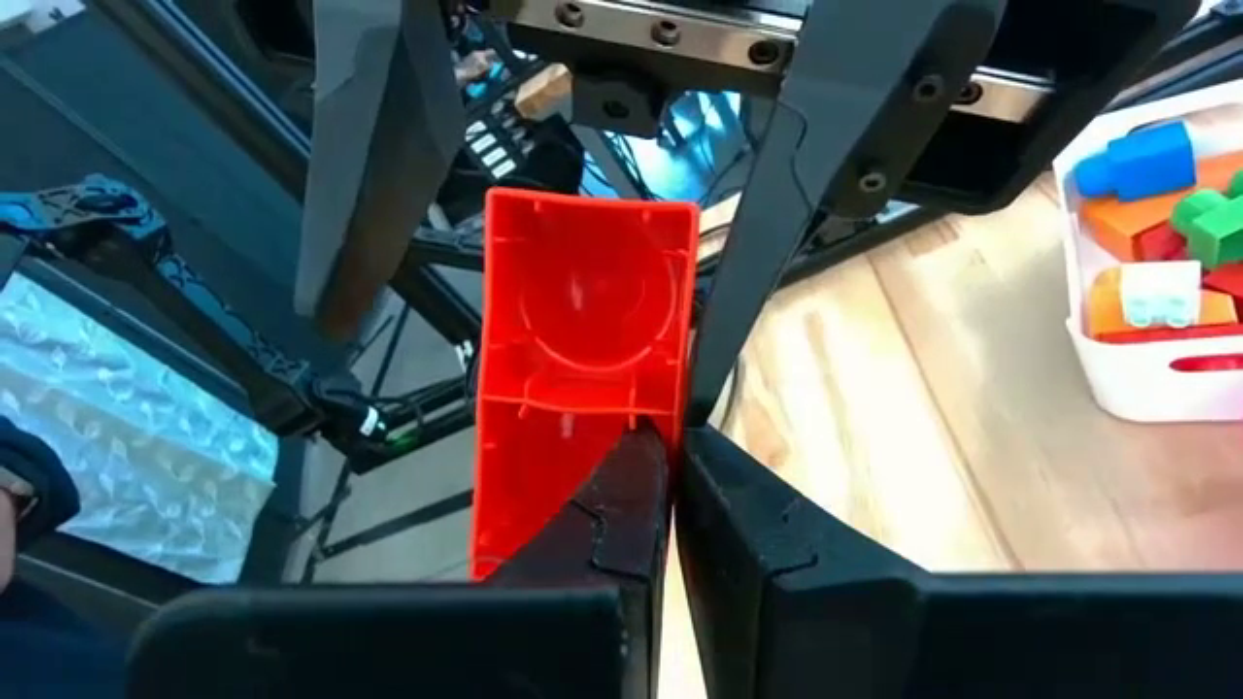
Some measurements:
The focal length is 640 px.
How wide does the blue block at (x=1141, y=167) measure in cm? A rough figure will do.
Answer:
4 cm
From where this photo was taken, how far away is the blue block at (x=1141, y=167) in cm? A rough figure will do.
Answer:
40 cm
